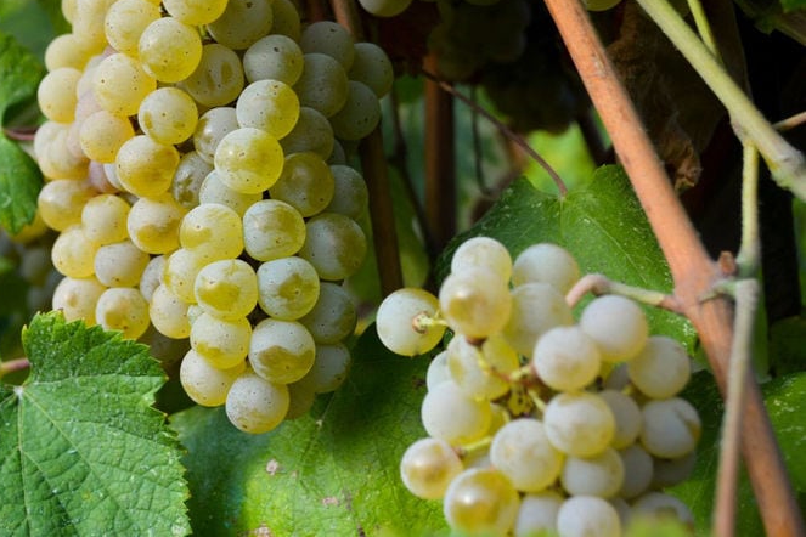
range to the pale green grape at <525, 454> ... 26.8 cm
the green leaf at <586, 236> depth from viewpoint ... 34.7 cm
estimated depth of the spot at pixel <534, 312> ... 27.8 cm
the spot at pixel <274, 171>/the spot at pixel <488, 320> closer to camera ... the spot at pixel <488, 320>
the spot at pixel <618, 107> distance from viewpoint ... 29.5 cm
